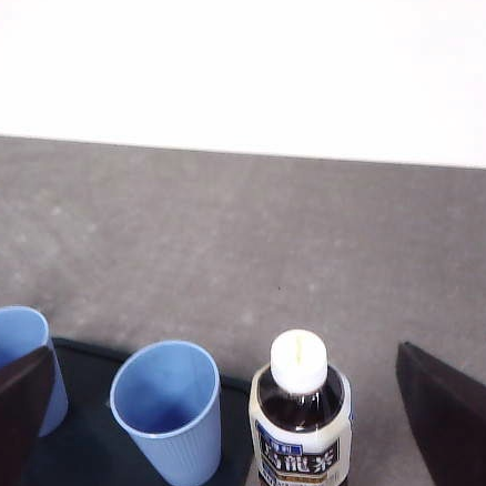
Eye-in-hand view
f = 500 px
1. Advance the TCP 9.7 in along its approach direction: would it remain short of the bottle at (301, 397)?
No
2. Could you work out how far sideways the hand needs to shift to line up with the bottle at (301, 397)? Tell me briefly.
Maybe 1.6 in right.
3. Quick one: is the tray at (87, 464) leftward of the tool tip?
Yes
4. Approach-axis distance from fingertips to the tray, please. Tell me briefly.
Around 9.5 in forward.
